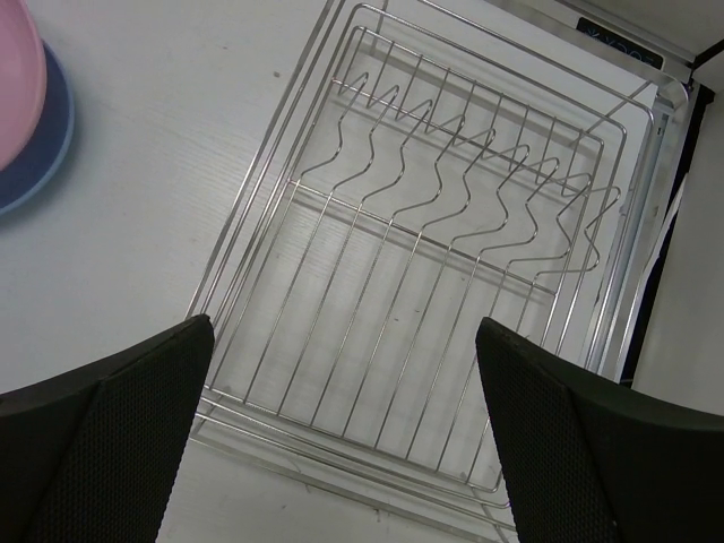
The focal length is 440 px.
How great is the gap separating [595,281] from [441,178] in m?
0.194

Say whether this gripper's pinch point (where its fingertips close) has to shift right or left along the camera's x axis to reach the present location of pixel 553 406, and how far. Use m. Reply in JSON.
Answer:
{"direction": "right", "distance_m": 0.046}

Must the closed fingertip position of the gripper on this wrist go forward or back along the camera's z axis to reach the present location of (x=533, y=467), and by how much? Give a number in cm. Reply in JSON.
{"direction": "back", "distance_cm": 4.8}

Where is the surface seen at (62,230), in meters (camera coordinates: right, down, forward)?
(-0.266, -0.043, 0.389)

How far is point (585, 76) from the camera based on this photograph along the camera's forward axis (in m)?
0.478

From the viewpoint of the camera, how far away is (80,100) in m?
0.402

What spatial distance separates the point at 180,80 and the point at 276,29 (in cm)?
10.7

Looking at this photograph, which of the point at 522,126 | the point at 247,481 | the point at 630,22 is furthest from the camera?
the point at 630,22

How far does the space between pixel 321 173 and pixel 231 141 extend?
9.0 cm

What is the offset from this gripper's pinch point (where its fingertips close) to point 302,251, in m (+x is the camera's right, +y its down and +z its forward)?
(-0.050, -0.042, 0.269)

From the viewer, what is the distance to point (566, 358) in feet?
1.460

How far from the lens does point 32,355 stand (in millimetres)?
376

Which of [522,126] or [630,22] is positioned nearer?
[522,126]

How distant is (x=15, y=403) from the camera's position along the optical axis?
0.248 feet

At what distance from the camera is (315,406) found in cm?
40.6

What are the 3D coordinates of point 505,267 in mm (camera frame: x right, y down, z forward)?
(143, -11, 444)

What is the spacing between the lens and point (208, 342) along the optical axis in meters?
0.148

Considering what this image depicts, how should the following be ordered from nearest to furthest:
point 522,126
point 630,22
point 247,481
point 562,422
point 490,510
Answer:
point 562,422 → point 247,481 → point 490,510 → point 522,126 → point 630,22

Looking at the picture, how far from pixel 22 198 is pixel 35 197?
0.022 meters

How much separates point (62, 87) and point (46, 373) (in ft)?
0.811

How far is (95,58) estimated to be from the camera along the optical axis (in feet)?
1.337

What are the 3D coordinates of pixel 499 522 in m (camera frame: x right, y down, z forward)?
(0.130, 0.231, 0.416)

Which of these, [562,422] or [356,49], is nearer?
[562,422]

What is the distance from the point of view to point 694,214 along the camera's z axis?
1.654 feet

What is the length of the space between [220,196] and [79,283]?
14.4 cm

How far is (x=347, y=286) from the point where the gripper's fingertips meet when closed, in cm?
27.1

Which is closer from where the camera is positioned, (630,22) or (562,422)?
(562,422)
